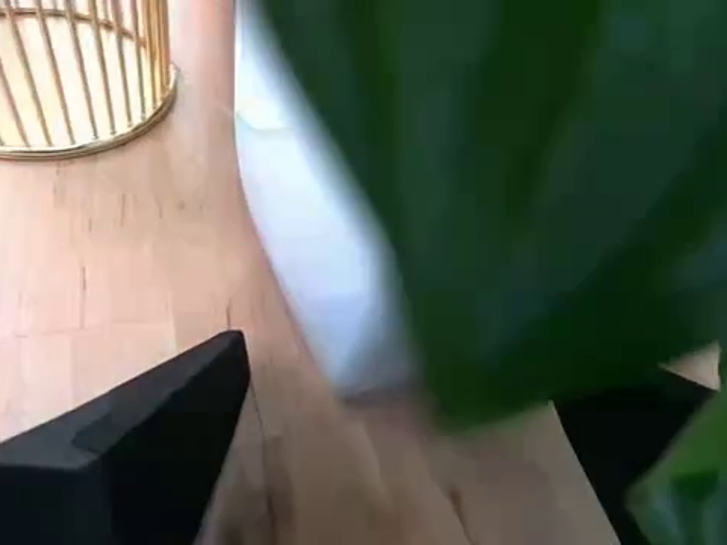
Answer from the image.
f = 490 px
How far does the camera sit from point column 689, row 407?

about 7.2 centimetres

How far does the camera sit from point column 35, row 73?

about 15.6 centimetres

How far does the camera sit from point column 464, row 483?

about 11.0 centimetres

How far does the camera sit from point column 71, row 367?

about 10.8 centimetres

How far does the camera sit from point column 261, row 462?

about 10.4 centimetres

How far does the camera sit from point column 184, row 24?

about 19.2 centimetres

